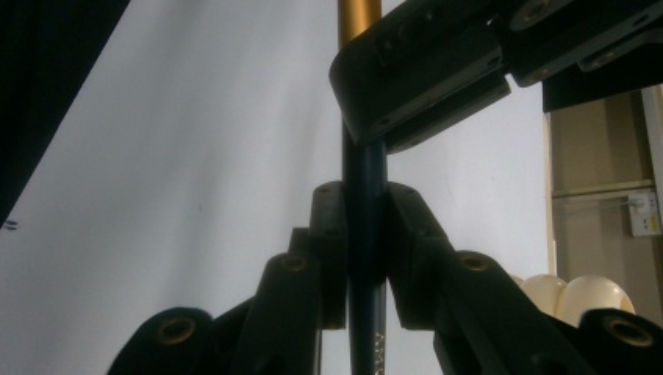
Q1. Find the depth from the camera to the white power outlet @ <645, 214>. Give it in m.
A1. 1.268

